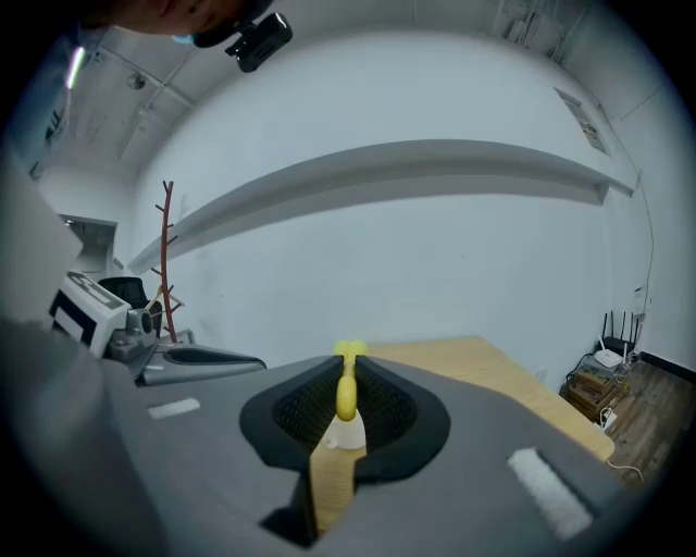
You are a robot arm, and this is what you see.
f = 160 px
Prompt: For this image, determine the depth of the spot at pixel (489,210).
Response: 54.1cm.

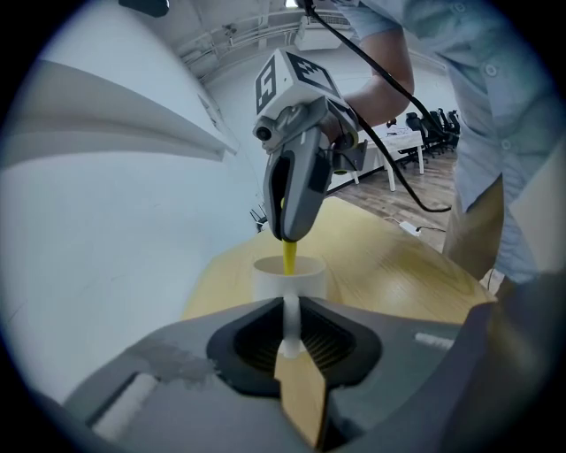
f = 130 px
Prompt: For this image, determine the depth of the spot at pixel (353,168).
Response: 15.1cm.

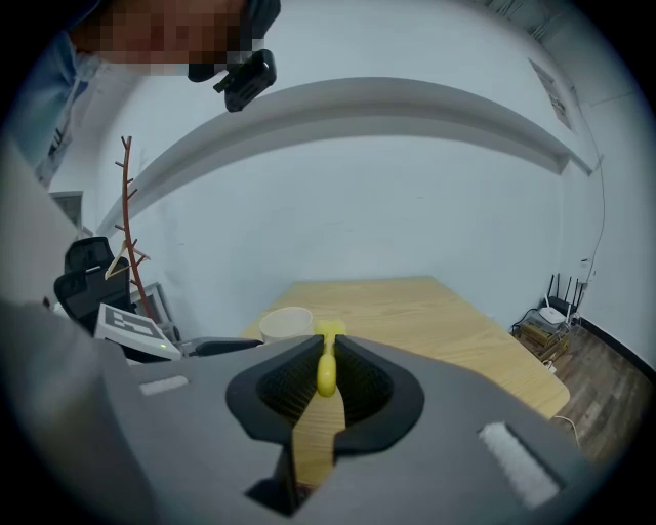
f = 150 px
Prompt: For this image, determine the depth of the spot at pixel (421,217).
Response: 56.1cm.

